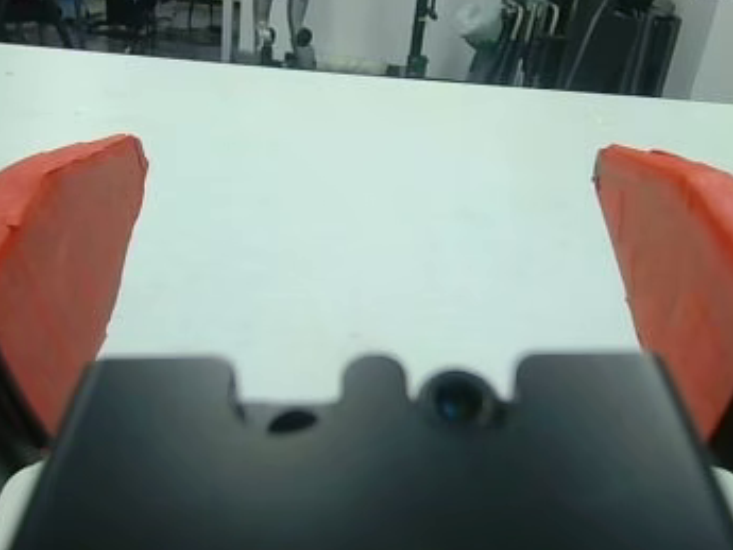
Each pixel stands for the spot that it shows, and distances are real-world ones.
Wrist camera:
**Question:** Estimate the distance that separates the point at (268, 173) and the point at (466, 217). A rough figure will do. Use a full sentence.
**Answer:** Measured in 3D, the distance from the point at (268, 173) to the point at (466, 217) is 127 mm.

**Question:** Camera-to-point at (377, 328) range? A rough figure will do. Use a full sentence.
**Answer:** The point at (377, 328) appears at a camera distance of 255 mm.

**Question:** Give me the range from the camera to the point at (466, 217). A rough figure will do. Tell me briefly.
**Answer:** The depth of the point at (466, 217) is 375 mm.

